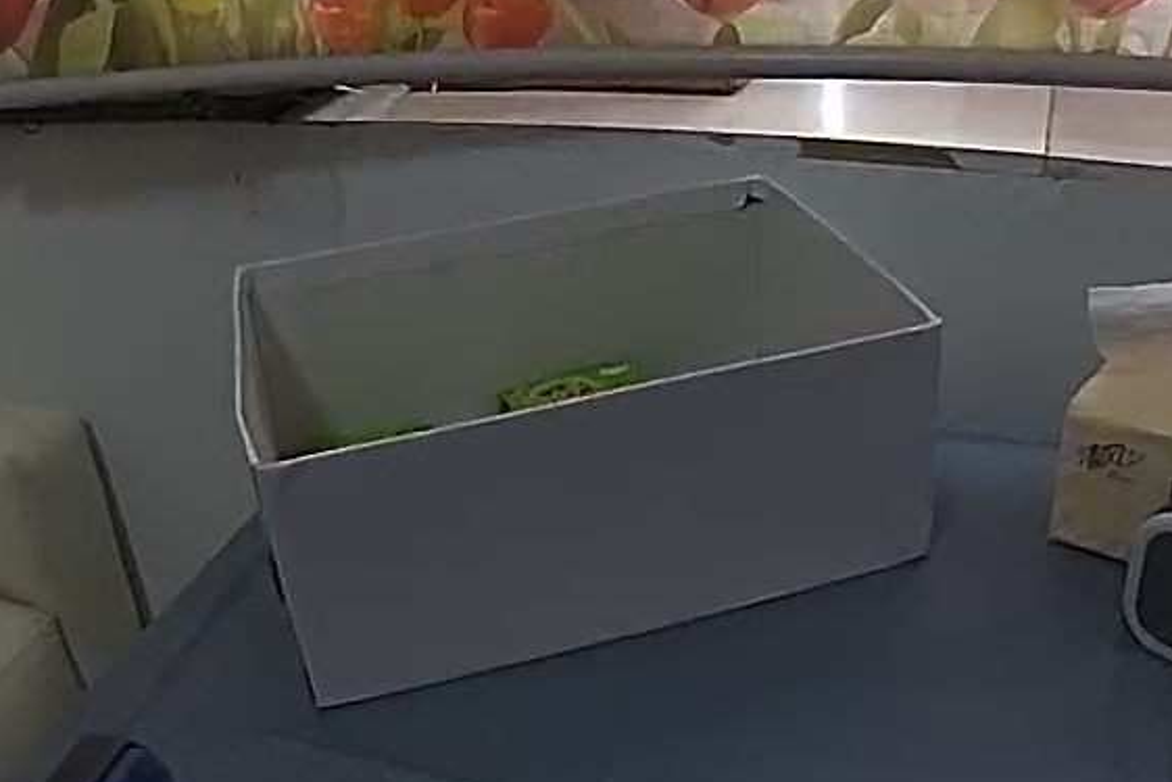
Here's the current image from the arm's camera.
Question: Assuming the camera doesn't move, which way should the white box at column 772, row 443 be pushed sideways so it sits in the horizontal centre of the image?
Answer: left

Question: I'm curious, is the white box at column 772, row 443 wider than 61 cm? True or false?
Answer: false

